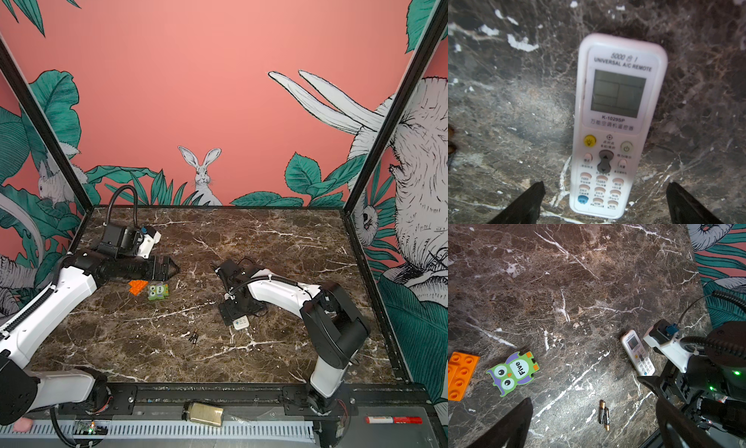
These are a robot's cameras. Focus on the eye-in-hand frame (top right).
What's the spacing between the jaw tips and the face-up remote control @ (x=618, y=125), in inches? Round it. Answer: Around 2 inches, I'd say.
